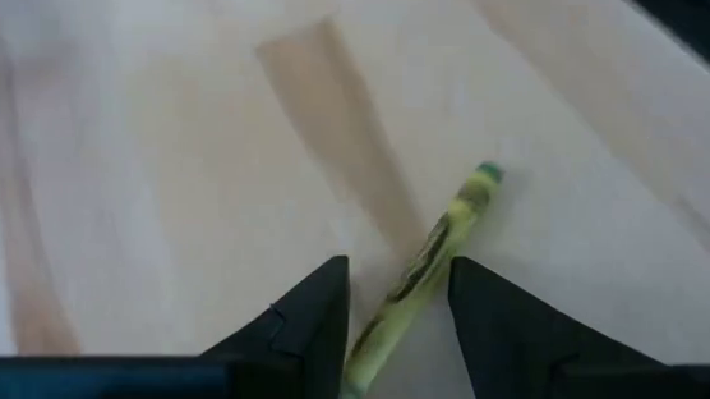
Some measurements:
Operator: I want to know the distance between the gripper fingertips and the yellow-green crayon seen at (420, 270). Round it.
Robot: Distance from the claw tips to the yellow-green crayon seen at (420, 270) is estimated at 1 centimeter.
